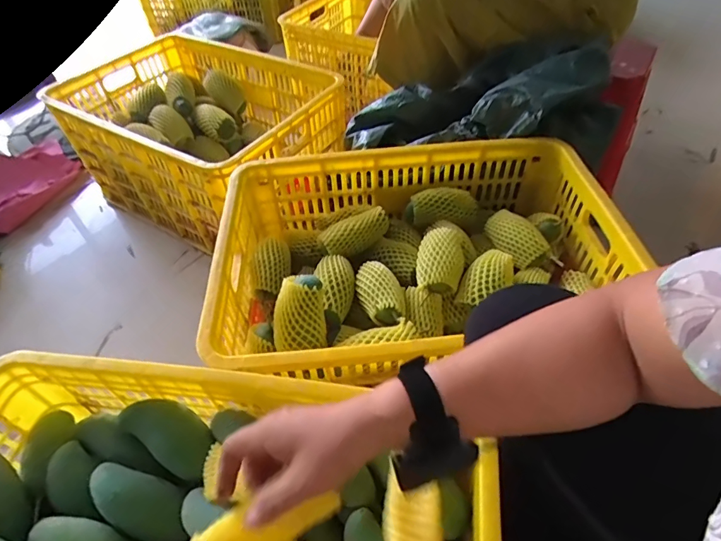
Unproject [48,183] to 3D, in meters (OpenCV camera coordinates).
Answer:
(-0.921, -0.258, 1.320)

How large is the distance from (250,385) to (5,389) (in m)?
0.317

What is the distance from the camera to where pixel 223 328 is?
0.608m

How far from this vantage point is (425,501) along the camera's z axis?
0.435m

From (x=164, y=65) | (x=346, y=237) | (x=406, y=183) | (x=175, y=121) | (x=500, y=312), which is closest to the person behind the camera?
(x=500, y=312)

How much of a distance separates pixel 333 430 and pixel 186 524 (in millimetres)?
296

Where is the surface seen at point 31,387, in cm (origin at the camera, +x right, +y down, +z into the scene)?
(-43.1, 15.3, 58.7)

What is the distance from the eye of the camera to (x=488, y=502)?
40.5 centimetres

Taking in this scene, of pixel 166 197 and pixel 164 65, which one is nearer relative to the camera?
pixel 166 197

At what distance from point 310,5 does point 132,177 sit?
0.869 m

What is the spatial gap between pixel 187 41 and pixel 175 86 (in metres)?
0.173

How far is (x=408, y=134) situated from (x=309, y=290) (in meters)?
0.487

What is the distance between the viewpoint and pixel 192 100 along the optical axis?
4.088 ft

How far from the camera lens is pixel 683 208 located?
1.301 metres

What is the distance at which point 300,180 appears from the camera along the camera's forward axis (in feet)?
2.783

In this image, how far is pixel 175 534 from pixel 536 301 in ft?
1.570

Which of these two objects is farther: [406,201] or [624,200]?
[624,200]

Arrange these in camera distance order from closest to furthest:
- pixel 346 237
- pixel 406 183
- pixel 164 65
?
1. pixel 346 237
2. pixel 406 183
3. pixel 164 65

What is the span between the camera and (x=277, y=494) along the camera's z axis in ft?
1.038

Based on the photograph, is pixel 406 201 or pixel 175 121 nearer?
pixel 406 201

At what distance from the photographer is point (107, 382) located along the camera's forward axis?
0.552 m

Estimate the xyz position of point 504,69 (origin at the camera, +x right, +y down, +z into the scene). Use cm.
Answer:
(32.1, -44.9, 97.5)

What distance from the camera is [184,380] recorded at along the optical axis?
52.8cm
